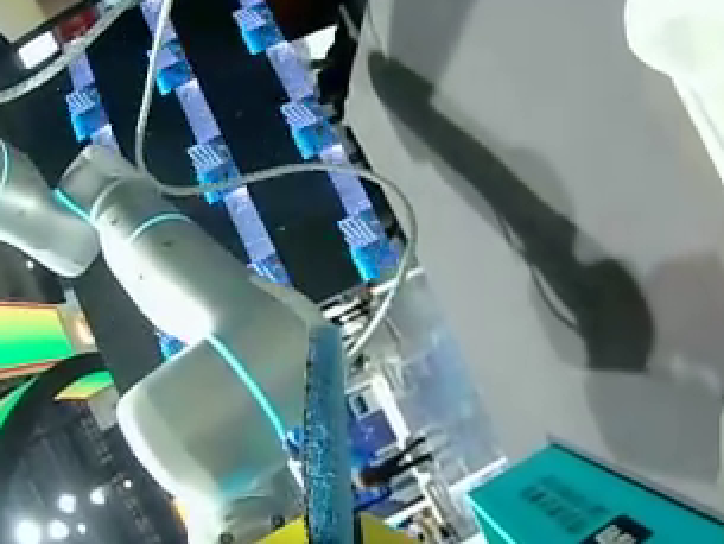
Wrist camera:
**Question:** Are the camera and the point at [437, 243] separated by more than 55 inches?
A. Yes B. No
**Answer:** B.

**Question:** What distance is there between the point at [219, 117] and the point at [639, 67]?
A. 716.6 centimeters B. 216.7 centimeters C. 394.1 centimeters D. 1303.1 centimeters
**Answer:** B.

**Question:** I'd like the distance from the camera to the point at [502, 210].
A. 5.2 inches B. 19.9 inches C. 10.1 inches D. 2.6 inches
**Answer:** B.

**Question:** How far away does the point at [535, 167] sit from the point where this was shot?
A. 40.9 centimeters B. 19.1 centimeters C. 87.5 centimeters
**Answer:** A.

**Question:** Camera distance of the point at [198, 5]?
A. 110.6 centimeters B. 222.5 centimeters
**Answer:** B.

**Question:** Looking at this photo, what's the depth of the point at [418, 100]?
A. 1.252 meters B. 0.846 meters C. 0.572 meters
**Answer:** C.

